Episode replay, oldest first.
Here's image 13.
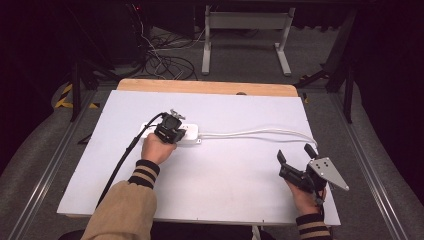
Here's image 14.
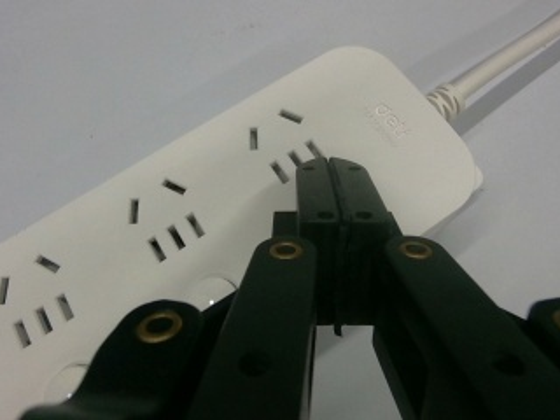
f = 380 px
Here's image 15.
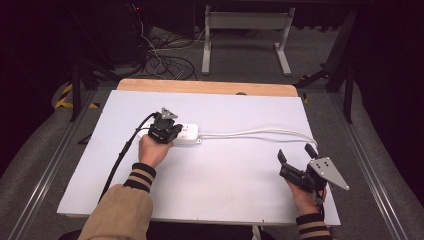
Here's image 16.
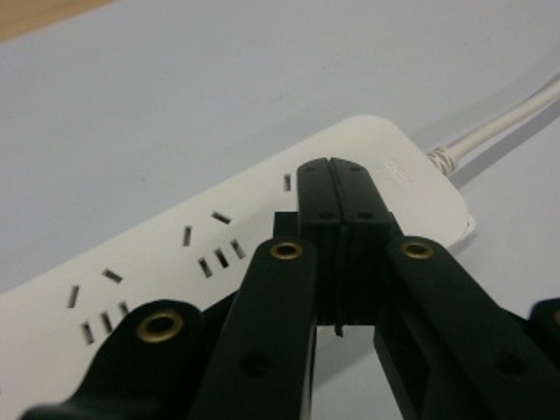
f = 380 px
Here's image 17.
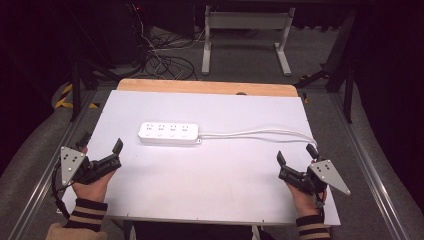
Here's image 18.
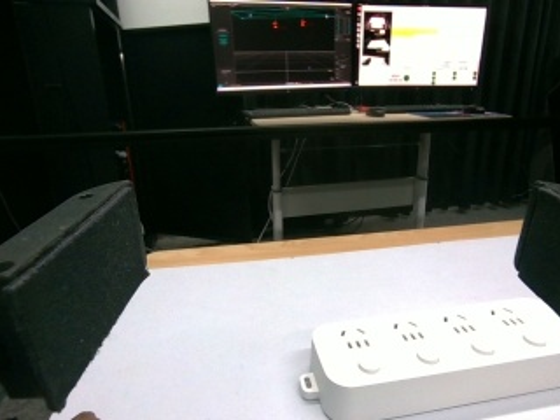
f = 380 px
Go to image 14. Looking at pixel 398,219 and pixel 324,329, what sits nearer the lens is pixel 398,219.
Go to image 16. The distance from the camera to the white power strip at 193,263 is 14.0 centimeters.
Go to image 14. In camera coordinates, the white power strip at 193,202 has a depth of 12.1 centimeters.
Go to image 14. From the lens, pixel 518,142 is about 14.9 centimeters away.
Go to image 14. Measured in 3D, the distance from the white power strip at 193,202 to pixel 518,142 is 13.0 centimeters.
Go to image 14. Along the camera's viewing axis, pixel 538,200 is 14.1 centimeters out.
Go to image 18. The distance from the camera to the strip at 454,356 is 25.5 centimeters.
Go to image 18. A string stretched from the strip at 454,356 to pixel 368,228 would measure 213.7 centimeters.
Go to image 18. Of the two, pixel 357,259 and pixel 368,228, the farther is pixel 368,228.
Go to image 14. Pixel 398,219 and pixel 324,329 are 4.9 centimeters apart.
